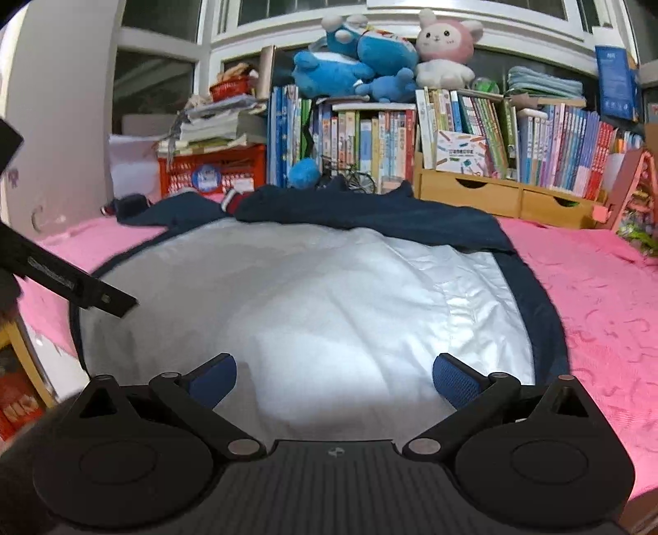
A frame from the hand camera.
From where the camera stands, is the bookshelf at 411,136 or point 242,272 closer?
point 242,272
I want to know how far point 330,29 is from the camera. Measure in inches. Say it as you would aloud.
twenty-two inches
Give me the range from the camera to point 427,319. Measure in inches. Say it as you would aloud.
seven inches
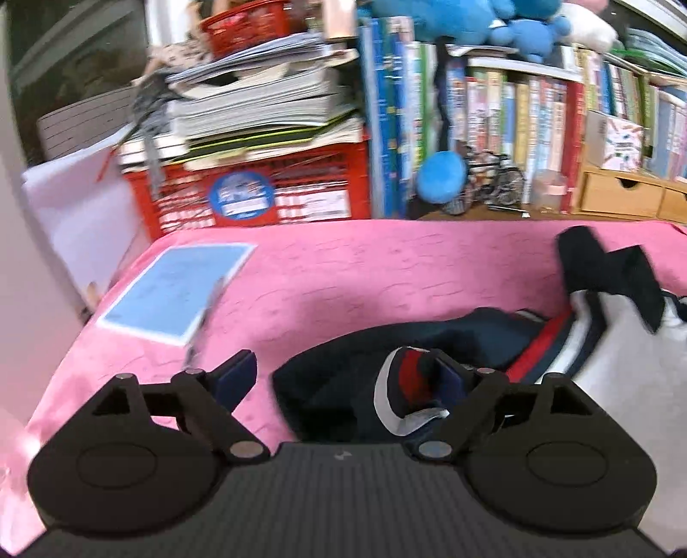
I want to know how far the round blue plush ball at 442,176 is from the camera. Measure in inches. Say it as you would aloud.
fifteen inches
Give me the range from the camera to the red plastic crate at 266,193. Measure in inches. Say it as you would aloud.
seventeen inches
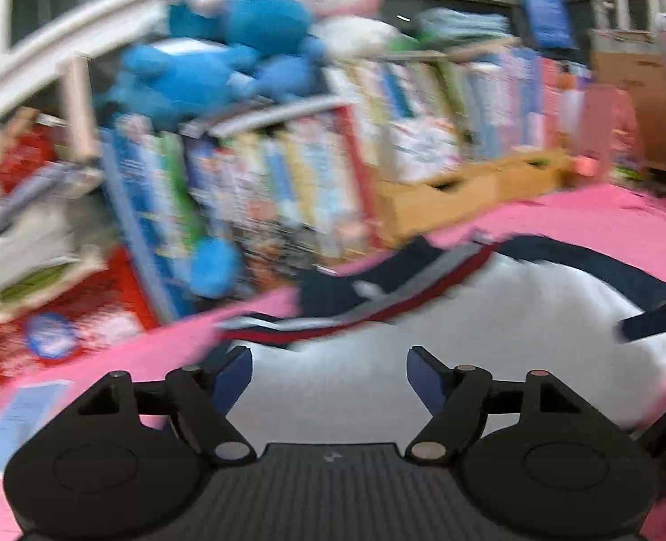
I want to know how far the red crate at 60,322 is from the camera. Measure in inches. Say it as you would aloud.
fourteen inches
Give me the range from the camera to point 363,28. Measure in inches. Say it as you would aloud.
eighteen inches
